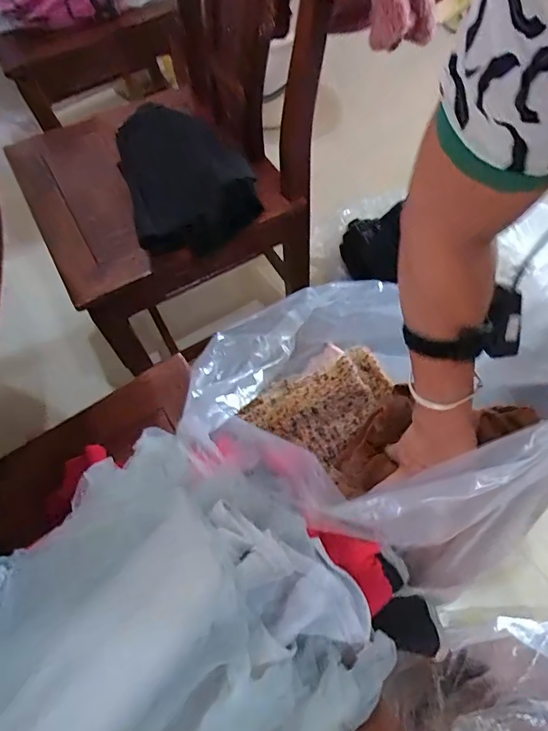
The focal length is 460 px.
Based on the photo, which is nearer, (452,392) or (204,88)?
(452,392)

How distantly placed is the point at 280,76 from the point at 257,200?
0.196 m

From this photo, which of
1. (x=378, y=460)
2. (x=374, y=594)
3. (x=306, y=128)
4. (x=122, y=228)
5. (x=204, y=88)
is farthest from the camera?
(x=204, y=88)

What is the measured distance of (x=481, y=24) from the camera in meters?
0.229

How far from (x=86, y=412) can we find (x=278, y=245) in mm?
465

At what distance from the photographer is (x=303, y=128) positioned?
70.5 cm

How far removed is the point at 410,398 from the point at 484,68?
38.3cm

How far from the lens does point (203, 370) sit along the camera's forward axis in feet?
1.813

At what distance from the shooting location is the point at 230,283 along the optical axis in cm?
119.1

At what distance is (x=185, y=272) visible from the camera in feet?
2.625

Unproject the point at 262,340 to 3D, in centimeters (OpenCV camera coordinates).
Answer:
(-1.5, -3.4, 60.3)

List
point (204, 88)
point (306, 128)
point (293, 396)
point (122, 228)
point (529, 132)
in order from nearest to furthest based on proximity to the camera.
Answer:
1. point (529, 132)
2. point (293, 396)
3. point (306, 128)
4. point (122, 228)
5. point (204, 88)

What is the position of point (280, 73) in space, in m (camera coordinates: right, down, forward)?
(0.010, -0.469, 0.722)

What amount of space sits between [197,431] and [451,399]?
9.84 inches

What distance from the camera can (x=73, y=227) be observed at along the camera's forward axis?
0.829 m

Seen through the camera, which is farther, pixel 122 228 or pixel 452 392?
pixel 122 228

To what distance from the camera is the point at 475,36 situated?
0.237 metres

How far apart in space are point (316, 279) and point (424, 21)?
53.3 cm

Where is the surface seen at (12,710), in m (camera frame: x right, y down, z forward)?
(-0.144, 0.190, 0.267)

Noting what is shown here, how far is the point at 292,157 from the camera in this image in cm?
73.9

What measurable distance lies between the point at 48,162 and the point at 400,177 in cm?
78.4

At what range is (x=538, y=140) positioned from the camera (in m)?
0.250

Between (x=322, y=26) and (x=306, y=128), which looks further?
(x=306, y=128)
